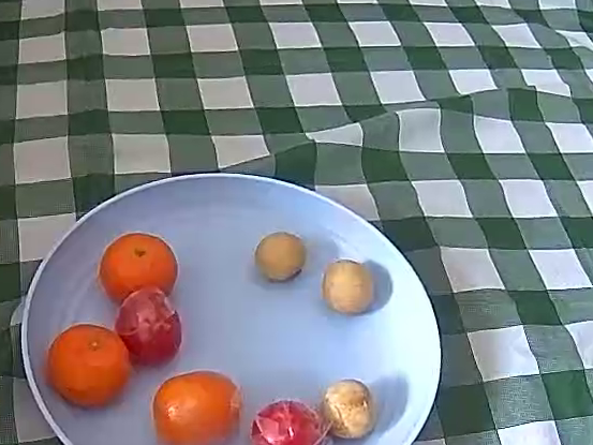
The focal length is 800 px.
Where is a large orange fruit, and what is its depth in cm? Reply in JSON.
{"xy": [85, 358], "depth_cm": 34.9}
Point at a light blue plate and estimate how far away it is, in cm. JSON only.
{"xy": [276, 339], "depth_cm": 39.4}
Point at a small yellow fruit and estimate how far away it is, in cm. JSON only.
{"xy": [347, 285], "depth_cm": 39.6}
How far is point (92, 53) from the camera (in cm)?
52.0
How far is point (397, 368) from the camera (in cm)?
38.1
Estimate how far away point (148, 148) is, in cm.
46.8
